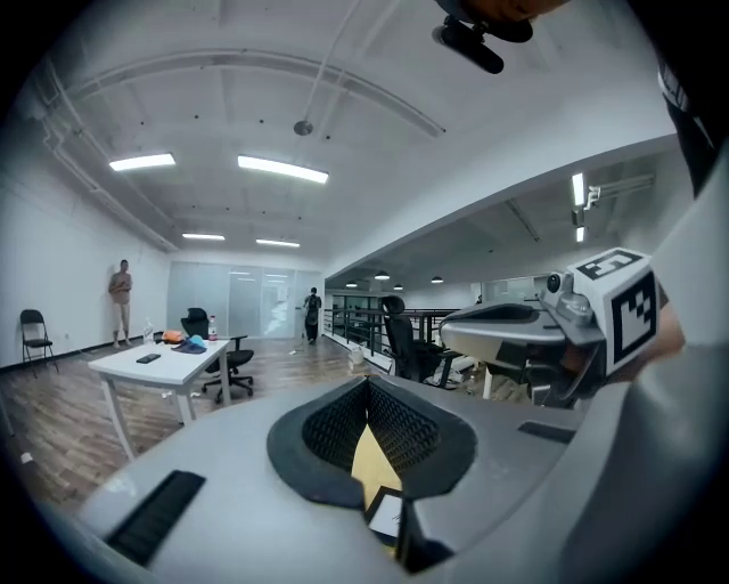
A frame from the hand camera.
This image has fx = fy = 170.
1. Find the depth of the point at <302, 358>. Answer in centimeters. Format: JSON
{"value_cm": 329.9}
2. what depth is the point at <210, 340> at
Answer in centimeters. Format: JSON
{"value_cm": 101.0}
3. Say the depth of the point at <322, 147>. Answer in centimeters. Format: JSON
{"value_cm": 235.7}
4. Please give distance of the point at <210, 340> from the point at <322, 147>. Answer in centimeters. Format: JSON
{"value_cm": 313.7}
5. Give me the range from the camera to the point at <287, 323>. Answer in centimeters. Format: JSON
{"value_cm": 545.0}
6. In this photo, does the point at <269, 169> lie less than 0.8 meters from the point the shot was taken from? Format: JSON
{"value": false}
